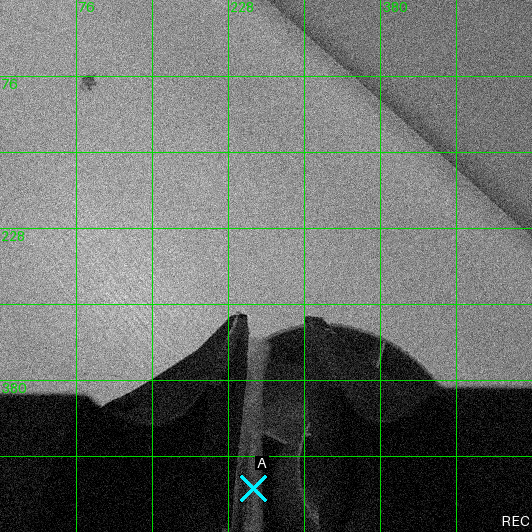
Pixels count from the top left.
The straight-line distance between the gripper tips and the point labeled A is 9.1 cm.
